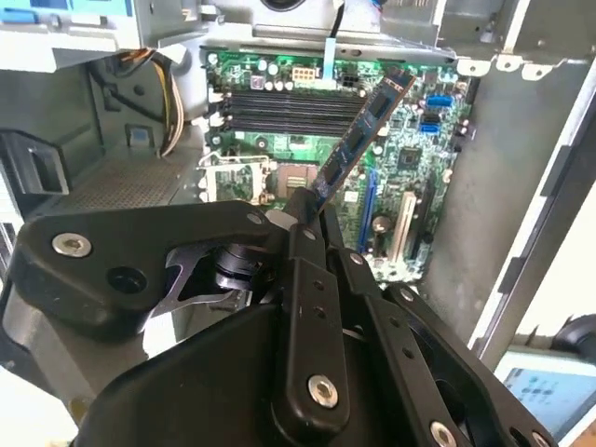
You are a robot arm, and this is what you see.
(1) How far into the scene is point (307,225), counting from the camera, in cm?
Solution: 12.7
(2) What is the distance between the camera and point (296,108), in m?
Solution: 0.333
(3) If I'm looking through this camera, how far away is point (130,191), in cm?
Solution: 27.9
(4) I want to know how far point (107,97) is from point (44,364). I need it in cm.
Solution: 33.3
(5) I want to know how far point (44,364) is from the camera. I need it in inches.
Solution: 2.6
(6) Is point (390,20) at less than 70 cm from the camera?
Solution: Yes
